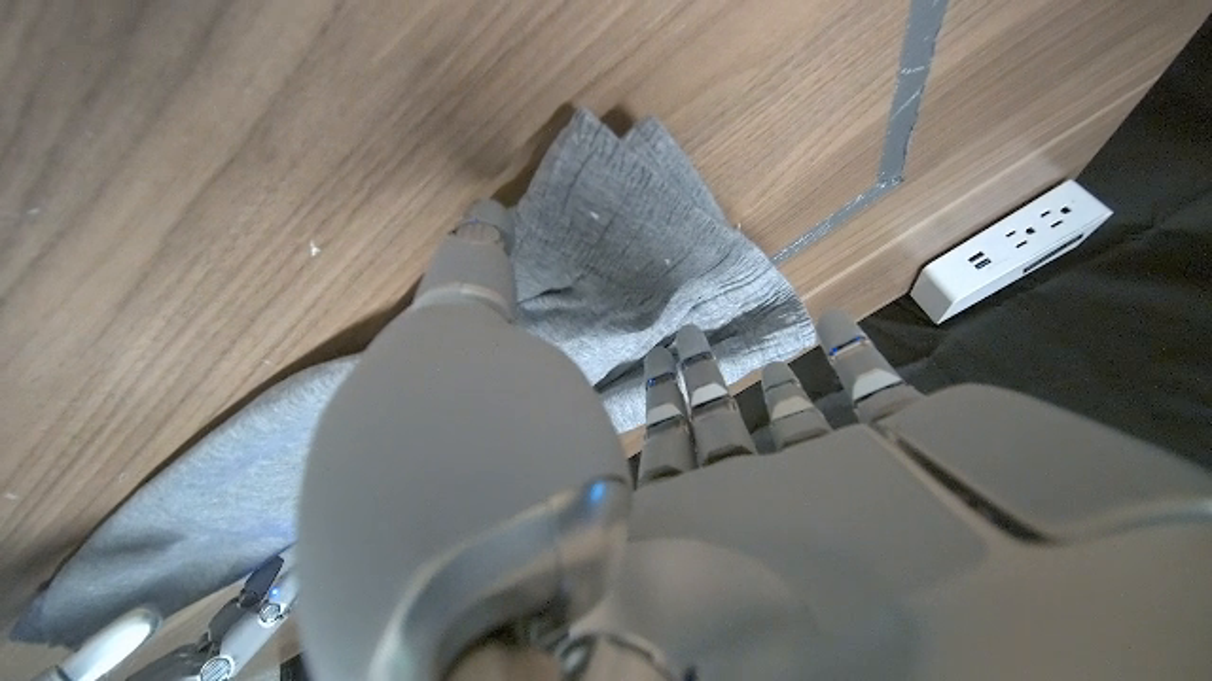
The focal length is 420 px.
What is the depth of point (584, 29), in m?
0.13
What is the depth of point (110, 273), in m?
0.13
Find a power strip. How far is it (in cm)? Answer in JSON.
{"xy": [1015, 246], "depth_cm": 40.2}
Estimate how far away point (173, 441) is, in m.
0.21
